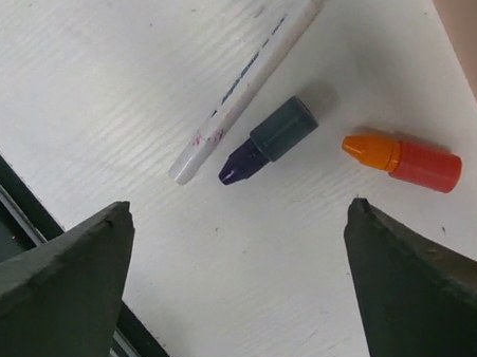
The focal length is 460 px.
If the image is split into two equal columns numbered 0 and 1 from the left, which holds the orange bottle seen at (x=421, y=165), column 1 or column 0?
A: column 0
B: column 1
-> B: column 1
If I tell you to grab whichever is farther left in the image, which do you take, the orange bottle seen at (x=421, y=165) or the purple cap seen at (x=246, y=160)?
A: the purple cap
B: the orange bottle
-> A: the purple cap
